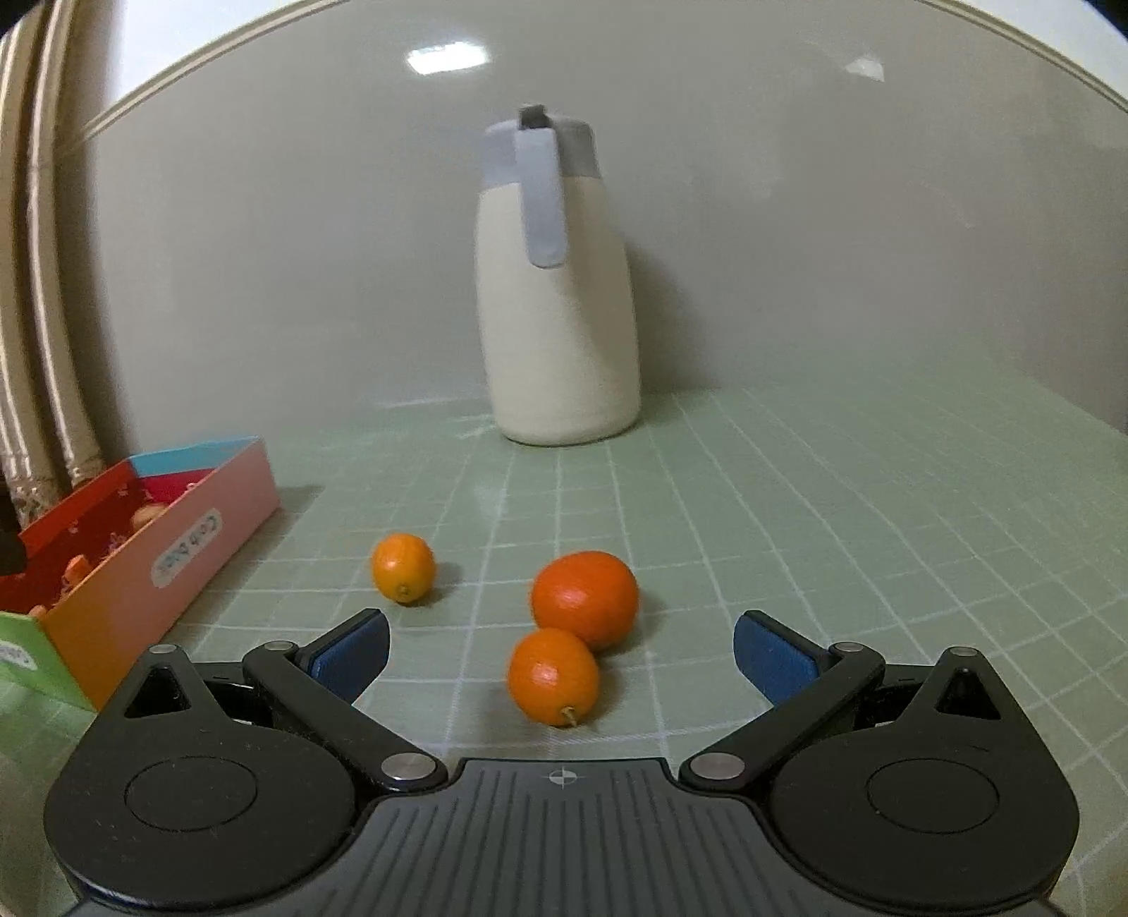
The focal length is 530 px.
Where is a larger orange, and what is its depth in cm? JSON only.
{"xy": [584, 599], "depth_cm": 18.6}
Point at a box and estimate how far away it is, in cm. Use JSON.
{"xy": [176, 543], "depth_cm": 24.2}
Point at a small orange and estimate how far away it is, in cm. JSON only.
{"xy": [403, 566], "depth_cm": 23.2}
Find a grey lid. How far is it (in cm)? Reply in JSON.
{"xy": [578, 149], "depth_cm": 33.9}
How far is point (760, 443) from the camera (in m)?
0.38
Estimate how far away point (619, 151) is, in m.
0.45
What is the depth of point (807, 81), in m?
0.40
